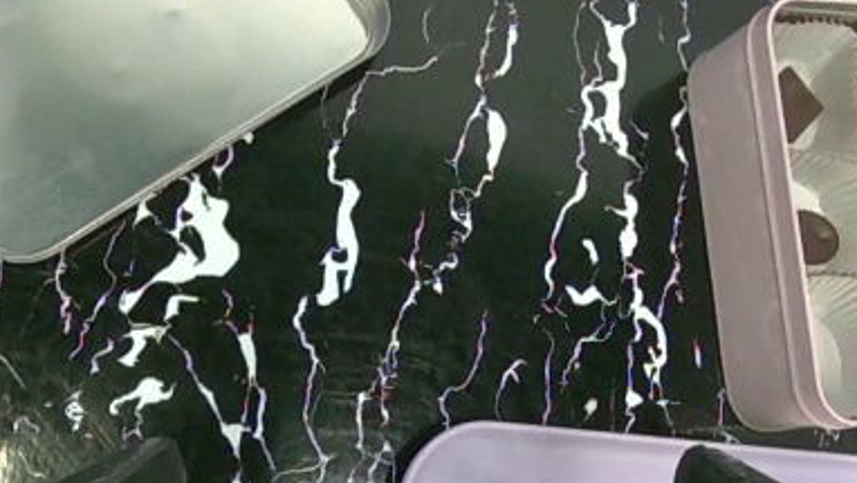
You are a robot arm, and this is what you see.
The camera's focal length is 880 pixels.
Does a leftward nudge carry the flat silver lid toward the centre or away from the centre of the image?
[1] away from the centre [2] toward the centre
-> [1] away from the centre
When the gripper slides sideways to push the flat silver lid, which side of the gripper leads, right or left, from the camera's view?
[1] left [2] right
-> [1] left
